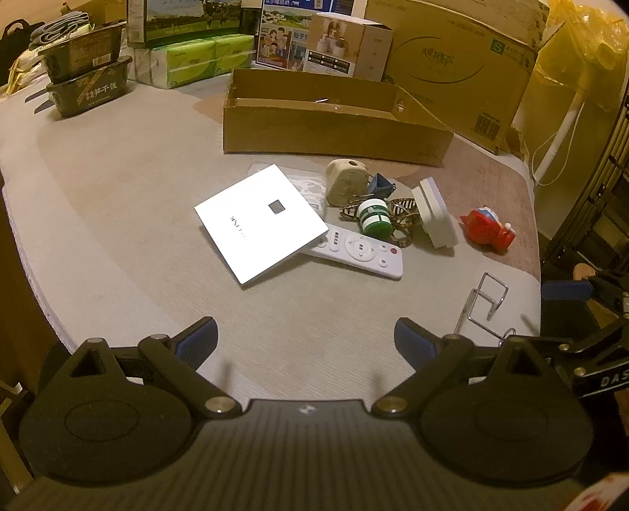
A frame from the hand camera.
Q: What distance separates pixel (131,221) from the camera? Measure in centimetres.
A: 25.8 cm
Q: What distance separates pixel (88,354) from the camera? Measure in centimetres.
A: 7.1 cm
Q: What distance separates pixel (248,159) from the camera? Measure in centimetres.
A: 35.8 cm
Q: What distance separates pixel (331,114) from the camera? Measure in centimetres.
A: 33.9 cm
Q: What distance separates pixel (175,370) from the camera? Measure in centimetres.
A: 7.1 cm
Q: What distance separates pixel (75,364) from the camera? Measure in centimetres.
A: 6.4 cm
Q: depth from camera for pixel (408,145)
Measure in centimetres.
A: 39.3 cm
